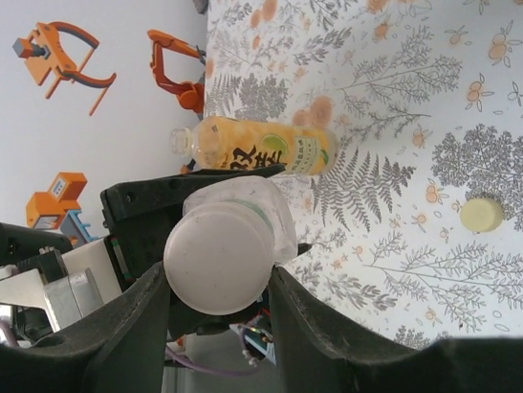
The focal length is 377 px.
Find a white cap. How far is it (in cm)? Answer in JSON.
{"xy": [219, 260], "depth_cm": 13.6}
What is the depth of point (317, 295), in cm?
51.7
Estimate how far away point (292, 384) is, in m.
0.03
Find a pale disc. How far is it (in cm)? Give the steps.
Location: (482, 214)
Edges: (481, 198), (481, 231)
Apparent size = 231 - 198 = 33 px
Real size ≈ 2.9 cm
Distance from the camera = focal length × real size / apparent size = 377 × 2.9 / 33 = 33.1 cm
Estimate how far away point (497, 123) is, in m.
0.32
